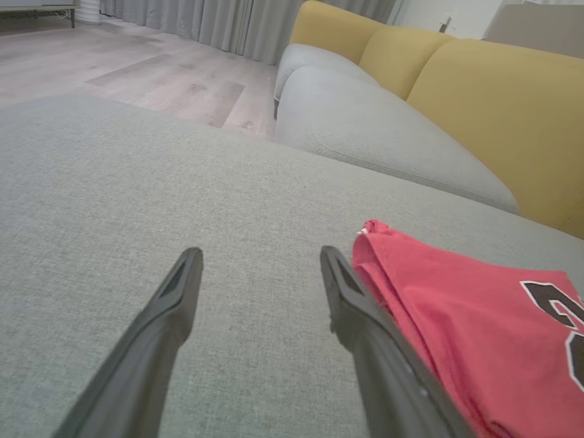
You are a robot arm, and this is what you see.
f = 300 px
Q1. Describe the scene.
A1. A gripper with two dark fingers is above a grey fabric surface, with a piece of red fabric with dark, white-edged markings on the right. Behind it are grey seat cushions with yellow backrests. Pale wood-look flooring and grey curtains are in the background.

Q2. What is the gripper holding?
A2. The gripper isn't holding anything; its fingers are open with nothing between them.

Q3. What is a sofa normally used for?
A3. It is normally used for sitting or lounging on.

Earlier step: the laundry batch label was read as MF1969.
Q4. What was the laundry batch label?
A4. The laundry batch label was MF1969.

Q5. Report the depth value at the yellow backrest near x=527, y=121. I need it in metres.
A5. That's 0.867 metres.

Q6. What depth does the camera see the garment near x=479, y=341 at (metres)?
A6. It's 0.192 metres away.

